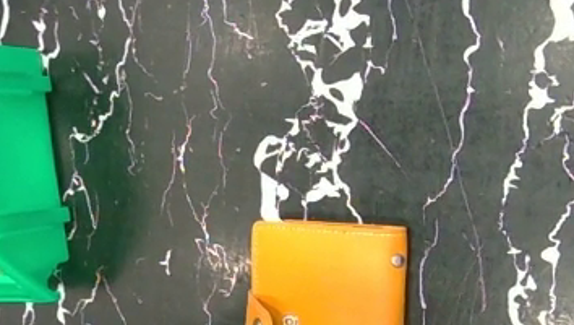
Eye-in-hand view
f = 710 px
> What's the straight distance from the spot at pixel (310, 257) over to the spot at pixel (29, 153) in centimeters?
20.3 cm
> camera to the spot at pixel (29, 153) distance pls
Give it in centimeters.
44.7 cm
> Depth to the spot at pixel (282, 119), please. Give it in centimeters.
39.2 cm
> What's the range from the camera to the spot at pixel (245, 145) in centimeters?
40.4 cm
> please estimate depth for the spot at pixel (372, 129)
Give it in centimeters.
37.0 cm
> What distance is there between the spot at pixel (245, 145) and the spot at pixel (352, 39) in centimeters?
8.1 cm
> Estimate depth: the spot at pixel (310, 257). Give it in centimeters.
37.3 cm
